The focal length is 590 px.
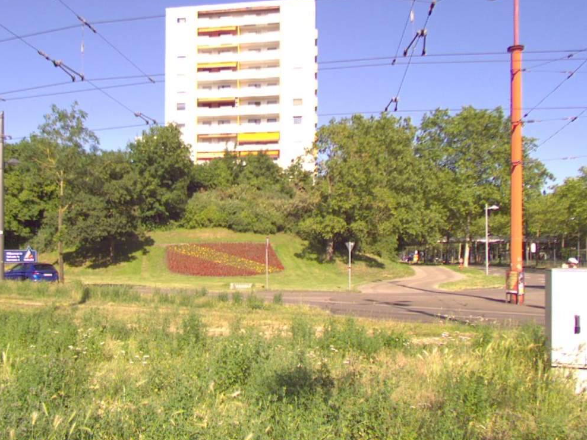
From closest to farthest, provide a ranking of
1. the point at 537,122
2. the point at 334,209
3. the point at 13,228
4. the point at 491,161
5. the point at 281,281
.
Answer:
the point at 537,122 < the point at 281,281 < the point at 334,209 < the point at 13,228 < the point at 491,161

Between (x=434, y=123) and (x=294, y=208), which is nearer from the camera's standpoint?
(x=294, y=208)

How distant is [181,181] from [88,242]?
1310 centimetres

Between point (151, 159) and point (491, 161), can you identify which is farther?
point (491, 161)

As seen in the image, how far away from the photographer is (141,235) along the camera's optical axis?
45.7 m

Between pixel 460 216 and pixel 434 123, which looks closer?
pixel 434 123

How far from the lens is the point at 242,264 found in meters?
45.8

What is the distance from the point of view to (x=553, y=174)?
75.9m

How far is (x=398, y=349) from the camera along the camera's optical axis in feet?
31.6

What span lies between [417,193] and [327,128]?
25906 millimetres

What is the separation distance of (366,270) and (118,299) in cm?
3321

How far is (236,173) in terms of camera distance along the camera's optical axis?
6200 centimetres

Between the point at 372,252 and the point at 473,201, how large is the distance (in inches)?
682

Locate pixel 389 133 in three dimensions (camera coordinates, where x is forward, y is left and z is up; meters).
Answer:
(76.37, -11.45, 10.24)

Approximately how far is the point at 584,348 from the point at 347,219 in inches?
1881

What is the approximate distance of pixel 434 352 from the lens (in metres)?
9.91

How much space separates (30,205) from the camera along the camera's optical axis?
5183 cm

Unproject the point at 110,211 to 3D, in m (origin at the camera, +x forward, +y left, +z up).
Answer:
(43.58, 13.82, 0.71)

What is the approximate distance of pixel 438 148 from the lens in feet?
247

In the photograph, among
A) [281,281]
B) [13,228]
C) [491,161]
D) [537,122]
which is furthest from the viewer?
[491,161]

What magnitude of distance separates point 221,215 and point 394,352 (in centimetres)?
4528

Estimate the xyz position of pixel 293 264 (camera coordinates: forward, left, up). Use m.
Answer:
(47.51, 0.06, -3.45)

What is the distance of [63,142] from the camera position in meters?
23.8
